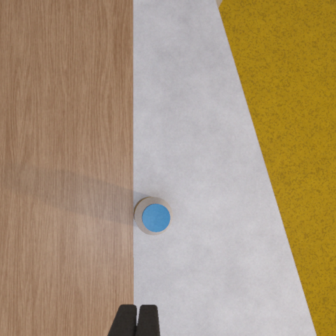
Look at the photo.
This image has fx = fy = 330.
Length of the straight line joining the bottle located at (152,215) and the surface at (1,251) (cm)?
21.1
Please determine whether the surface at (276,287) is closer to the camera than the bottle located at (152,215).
no
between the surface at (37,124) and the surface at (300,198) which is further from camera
surface at (300,198)
